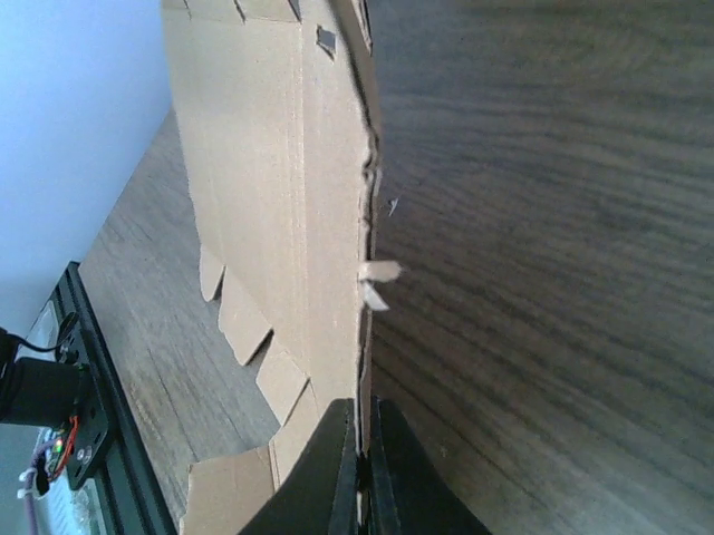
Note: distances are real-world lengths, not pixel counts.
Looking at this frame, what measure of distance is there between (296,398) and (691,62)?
9.83 inches

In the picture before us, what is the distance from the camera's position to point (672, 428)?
0.15 m

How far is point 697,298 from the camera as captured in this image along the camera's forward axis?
0.16 m

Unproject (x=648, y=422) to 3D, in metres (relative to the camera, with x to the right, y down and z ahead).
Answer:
(0.104, 0.055, 0.153)

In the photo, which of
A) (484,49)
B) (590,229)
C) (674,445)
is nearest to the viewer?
(674,445)

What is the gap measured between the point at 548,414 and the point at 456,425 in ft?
0.13

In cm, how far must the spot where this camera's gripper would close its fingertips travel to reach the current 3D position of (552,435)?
11.2

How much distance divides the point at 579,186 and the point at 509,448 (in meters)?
0.12

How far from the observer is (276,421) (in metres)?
0.27

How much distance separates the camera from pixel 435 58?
11.71 inches

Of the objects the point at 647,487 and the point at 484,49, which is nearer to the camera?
the point at 647,487

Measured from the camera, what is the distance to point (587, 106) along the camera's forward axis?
21.2cm

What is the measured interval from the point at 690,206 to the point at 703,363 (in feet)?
0.20

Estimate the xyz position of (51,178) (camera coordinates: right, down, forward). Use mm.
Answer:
(-437, -128, 621)

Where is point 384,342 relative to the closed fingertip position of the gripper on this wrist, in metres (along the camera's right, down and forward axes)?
(0.015, 0.007, 0.143)

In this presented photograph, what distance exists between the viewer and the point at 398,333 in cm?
23.5

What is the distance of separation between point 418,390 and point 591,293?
9.0 centimetres

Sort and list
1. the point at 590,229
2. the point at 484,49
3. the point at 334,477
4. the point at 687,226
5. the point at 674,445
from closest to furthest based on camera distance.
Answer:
the point at 334,477, the point at 674,445, the point at 687,226, the point at 590,229, the point at 484,49

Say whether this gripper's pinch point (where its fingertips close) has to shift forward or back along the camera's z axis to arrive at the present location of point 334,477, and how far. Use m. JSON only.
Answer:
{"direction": "back", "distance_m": 0.032}

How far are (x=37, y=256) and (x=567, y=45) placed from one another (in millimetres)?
728

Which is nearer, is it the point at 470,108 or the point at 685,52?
the point at 685,52

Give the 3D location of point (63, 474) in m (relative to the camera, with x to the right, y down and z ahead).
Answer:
(-0.282, 0.200, 0.416)

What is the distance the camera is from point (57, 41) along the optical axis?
57.3cm

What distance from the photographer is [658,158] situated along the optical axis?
0.18 m

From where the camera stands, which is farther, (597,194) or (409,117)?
(409,117)

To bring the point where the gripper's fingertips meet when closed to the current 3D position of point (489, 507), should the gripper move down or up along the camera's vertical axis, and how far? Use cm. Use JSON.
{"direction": "down", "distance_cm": 6.3}

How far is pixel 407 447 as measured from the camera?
0.07 metres
